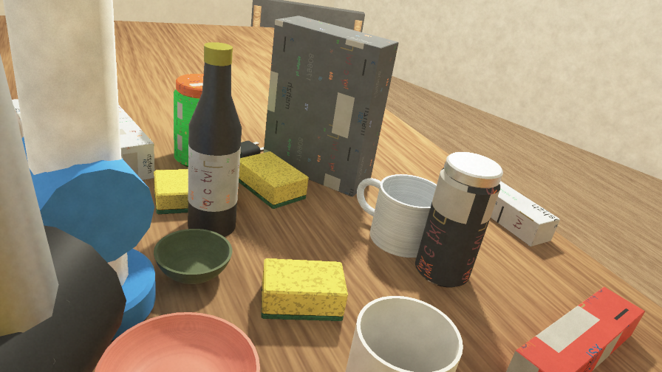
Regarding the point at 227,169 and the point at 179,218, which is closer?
the point at 227,169

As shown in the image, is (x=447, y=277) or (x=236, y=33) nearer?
(x=447, y=277)

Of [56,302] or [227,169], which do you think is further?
[227,169]

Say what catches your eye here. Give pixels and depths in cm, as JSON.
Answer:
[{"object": "sponge", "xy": [273, 179], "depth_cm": 70.4}, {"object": "jar", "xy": [458, 218], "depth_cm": 55.8}, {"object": "mug", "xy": [396, 217], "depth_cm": 63.0}, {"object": "bowl", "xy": [193, 255], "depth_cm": 58.5}]

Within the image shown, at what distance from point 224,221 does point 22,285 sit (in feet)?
1.401

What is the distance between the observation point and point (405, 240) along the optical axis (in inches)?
25.15

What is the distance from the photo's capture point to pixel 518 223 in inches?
28.74

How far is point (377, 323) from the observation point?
453mm

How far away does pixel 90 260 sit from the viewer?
246 mm

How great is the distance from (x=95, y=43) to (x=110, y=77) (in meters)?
0.031

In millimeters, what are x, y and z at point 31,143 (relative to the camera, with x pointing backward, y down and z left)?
(-389, -33, 230)

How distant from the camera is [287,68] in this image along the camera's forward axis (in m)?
0.742

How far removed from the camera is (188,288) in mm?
544

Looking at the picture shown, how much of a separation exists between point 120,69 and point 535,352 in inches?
39.73

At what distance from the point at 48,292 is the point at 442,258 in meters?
0.450

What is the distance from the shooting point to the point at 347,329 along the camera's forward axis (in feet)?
1.720

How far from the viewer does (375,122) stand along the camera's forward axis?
0.743 metres

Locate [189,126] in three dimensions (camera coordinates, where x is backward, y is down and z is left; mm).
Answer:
(-573, -67, 160)
